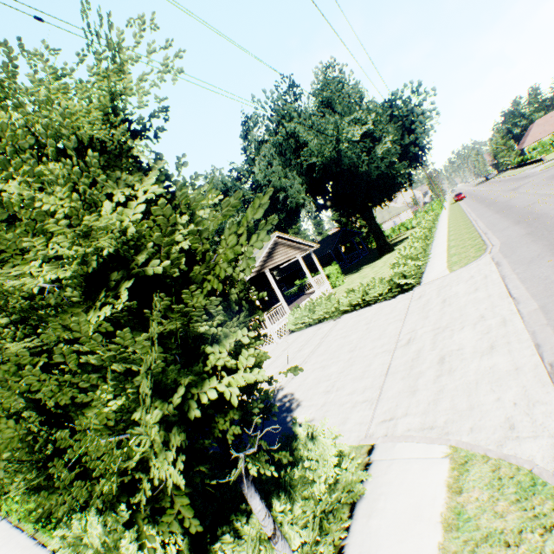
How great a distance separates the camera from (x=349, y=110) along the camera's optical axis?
84.0 ft

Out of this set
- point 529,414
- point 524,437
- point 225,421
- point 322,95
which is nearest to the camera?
point 225,421

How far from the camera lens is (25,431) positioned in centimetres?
246

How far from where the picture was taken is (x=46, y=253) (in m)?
1.96

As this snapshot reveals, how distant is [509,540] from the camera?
115 inches

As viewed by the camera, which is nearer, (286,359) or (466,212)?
(286,359)

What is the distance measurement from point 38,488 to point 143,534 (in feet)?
4.32

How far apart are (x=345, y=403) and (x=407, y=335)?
3.46 metres

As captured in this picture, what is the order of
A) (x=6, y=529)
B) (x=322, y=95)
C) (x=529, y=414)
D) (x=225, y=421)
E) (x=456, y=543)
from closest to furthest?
(x=225, y=421) < (x=456, y=543) < (x=529, y=414) < (x=6, y=529) < (x=322, y=95)

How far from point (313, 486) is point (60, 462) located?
12.2ft

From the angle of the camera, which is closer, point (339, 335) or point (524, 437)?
point (524, 437)

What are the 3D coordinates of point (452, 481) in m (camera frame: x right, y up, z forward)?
(2.40, -2.81, 3.80)

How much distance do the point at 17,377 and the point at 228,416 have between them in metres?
1.64

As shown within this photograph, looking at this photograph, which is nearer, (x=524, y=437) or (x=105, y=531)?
(x=524, y=437)

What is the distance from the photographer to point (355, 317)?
46.9ft

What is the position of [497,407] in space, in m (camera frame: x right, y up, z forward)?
(3.70, -2.19, 4.65)

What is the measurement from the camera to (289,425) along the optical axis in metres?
7.51

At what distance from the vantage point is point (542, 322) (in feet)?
20.3

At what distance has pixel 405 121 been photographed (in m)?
27.1

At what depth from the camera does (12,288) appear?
2158 millimetres

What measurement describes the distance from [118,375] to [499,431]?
17.4 ft

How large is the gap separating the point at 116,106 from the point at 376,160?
25.6 metres

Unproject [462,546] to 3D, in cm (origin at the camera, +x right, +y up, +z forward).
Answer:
(206, -299, 307)
